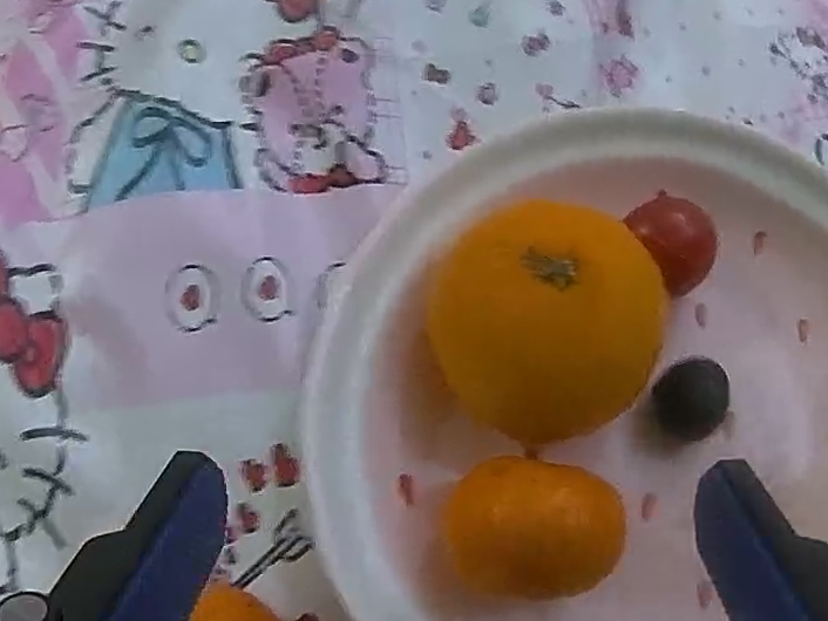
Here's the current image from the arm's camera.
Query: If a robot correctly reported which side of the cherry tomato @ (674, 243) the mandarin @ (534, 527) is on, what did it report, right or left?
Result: left
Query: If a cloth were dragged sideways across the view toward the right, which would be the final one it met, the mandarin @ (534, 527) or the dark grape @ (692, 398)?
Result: the dark grape
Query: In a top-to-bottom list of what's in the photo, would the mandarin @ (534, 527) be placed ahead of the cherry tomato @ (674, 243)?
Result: no
